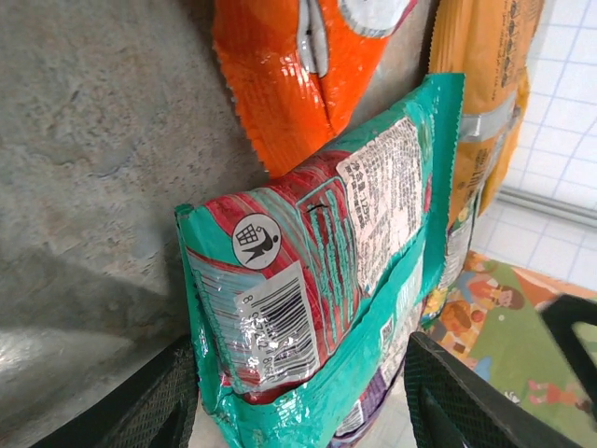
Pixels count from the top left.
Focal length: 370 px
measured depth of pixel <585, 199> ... 803 mm.
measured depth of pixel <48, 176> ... 59 mm.
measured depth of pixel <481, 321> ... 410 mm.
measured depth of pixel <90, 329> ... 76 mm.
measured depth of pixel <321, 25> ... 73 mm.
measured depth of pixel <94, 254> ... 70 mm.
